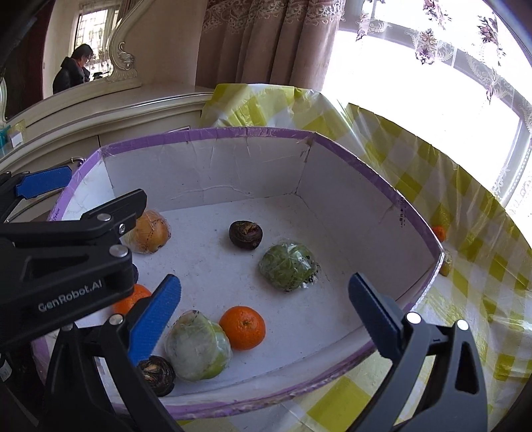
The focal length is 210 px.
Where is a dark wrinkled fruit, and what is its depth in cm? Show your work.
Pixel: (244, 233)
Endpoints: (229, 229), (261, 239)
Span in the image = sqrt((261 - 229)^2 + (239 - 229)^2) = 34 px
Actual span: about 4.1 cm
Depth = focal length * actual span / span in the image = 210 * 4.1 / 34 = 25.3 cm
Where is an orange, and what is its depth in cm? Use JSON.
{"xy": [242, 324], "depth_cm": 15.5}
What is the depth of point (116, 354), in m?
0.04
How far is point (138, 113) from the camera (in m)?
0.33
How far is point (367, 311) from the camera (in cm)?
8.2
